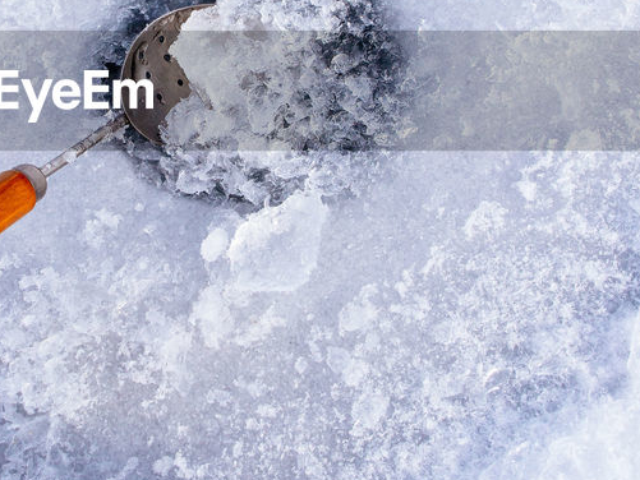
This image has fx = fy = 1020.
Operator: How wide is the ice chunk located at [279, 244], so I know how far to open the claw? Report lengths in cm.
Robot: 5.0 cm, roughly.
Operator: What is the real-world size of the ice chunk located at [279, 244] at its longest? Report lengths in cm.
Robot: About 7.1 cm.
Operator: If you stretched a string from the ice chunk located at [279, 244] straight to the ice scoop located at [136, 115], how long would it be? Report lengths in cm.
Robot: Close to 11.4 cm.
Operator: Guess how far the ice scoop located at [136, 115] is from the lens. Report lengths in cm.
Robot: Somewhere near 61.2 cm.
